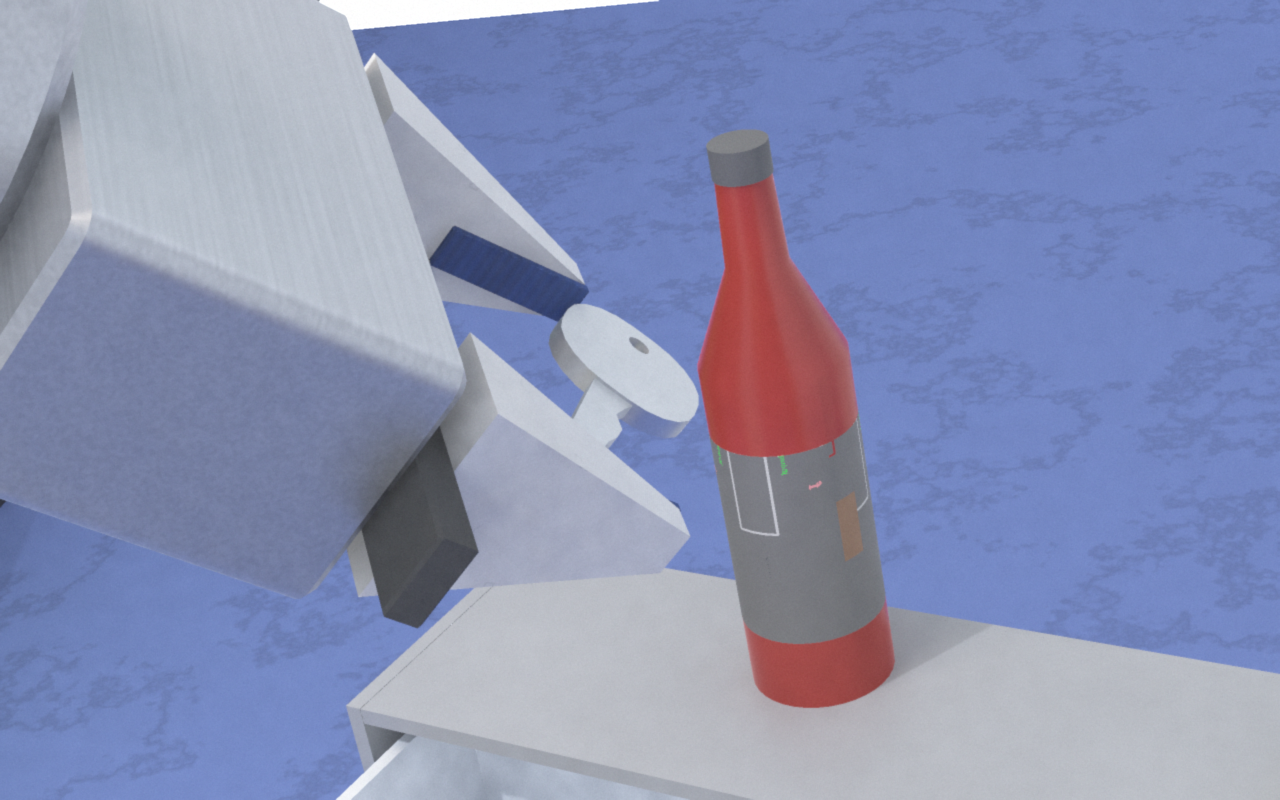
- camera proximity the spot at (510, 449) vs the key at (620, 376): spot at (510, 449)
- distance from camera to the spot at (211, 457) (millimetres): 282
- more distant of the spot at (409, 466) / the spot at (870, 451): spot at (870, 451)
- depth of the spot at (182, 546) (millimetres): 290
- the spot at (127, 548) range from camera (millimetres): 2720
